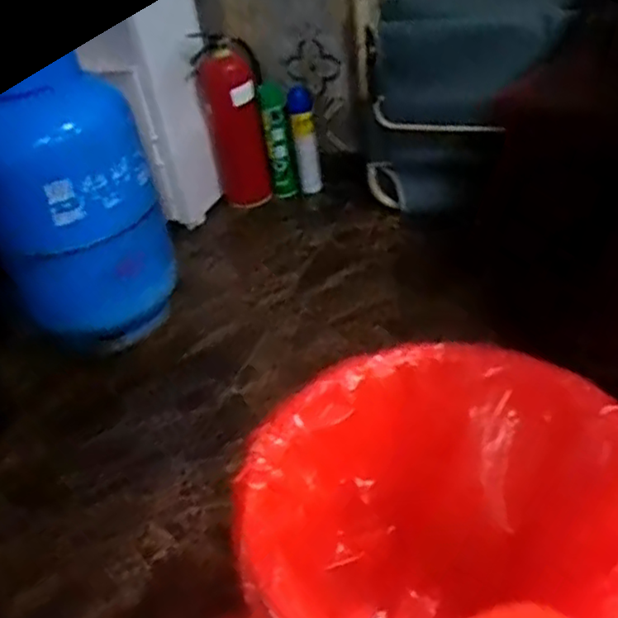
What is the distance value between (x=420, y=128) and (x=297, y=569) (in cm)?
129.2

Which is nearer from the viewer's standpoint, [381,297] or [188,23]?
[381,297]

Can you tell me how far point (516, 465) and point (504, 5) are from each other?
3.793 feet

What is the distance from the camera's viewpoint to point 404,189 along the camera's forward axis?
5.464 feet

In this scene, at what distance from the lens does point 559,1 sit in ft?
4.83

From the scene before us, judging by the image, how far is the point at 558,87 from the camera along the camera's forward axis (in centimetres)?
130.8

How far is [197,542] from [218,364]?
464 mm

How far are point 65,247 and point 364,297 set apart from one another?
619 mm

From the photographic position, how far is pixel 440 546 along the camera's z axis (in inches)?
31.98

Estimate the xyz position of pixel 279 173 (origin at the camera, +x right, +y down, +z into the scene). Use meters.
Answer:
(-0.079, -0.363, 1.768)

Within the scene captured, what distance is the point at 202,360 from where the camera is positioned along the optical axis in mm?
1369

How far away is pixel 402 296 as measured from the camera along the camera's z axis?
1378 millimetres

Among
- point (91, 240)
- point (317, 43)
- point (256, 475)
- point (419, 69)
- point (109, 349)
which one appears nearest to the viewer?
point (256, 475)

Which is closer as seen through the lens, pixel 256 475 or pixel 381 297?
pixel 256 475

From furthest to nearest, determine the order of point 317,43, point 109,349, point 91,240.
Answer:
point 317,43
point 109,349
point 91,240

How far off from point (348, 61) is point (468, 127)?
1.289ft

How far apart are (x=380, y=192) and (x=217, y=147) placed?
437 millimetres

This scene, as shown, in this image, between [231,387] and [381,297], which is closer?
[231,387]

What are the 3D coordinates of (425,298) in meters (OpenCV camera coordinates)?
(0.246, -0.022, 1.383)

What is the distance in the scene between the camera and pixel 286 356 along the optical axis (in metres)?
1.27

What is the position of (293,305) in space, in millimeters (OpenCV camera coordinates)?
(-33, -8, 1434)

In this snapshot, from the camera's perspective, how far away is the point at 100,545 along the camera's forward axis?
101.1 centimetres

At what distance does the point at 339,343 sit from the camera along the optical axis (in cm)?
130.9
